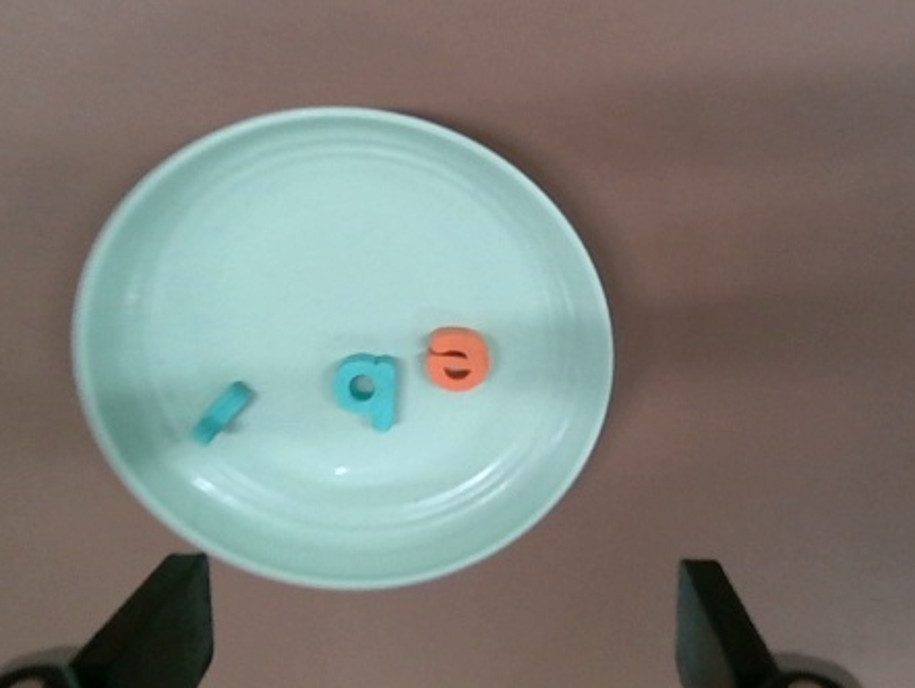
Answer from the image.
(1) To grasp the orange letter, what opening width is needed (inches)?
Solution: ~1.0 inches
